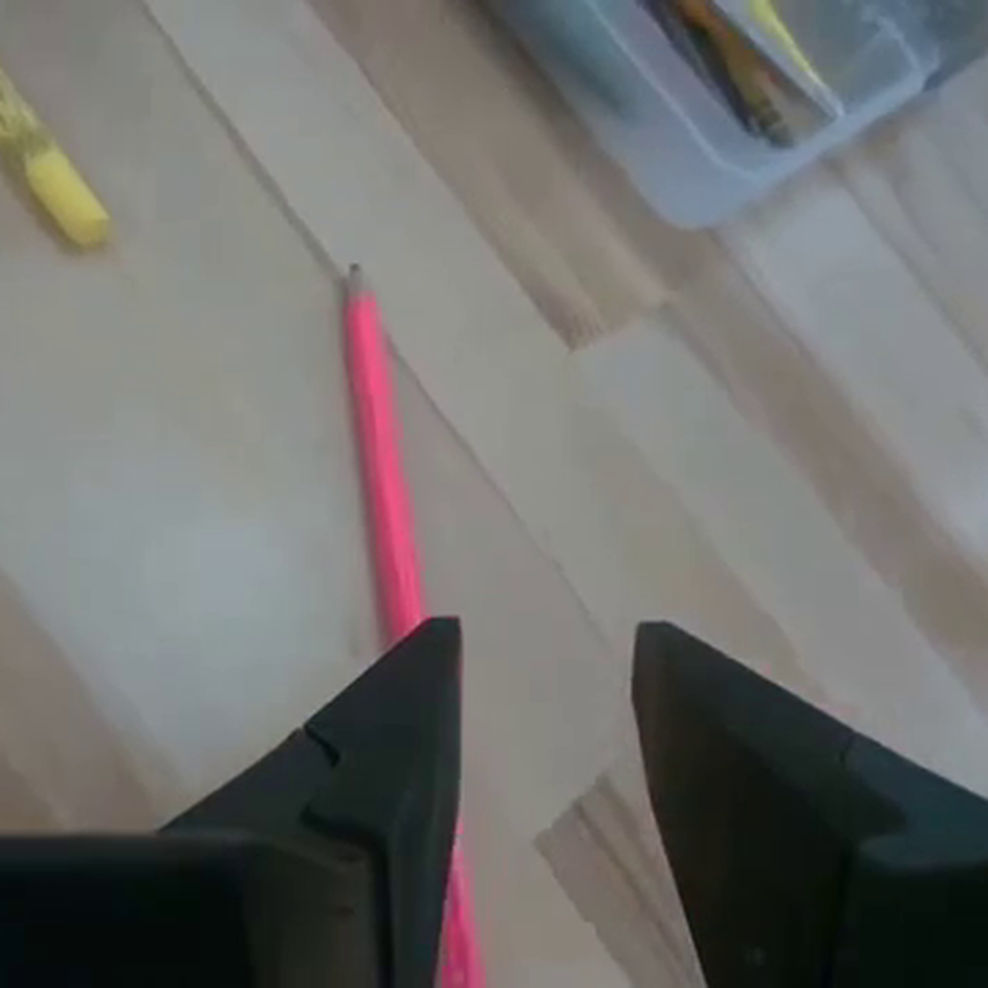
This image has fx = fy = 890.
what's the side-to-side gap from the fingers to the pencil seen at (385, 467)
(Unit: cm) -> 2.8 centimeters to the left or so.
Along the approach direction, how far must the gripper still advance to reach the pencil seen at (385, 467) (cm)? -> Looks like 8.4 centimeters.
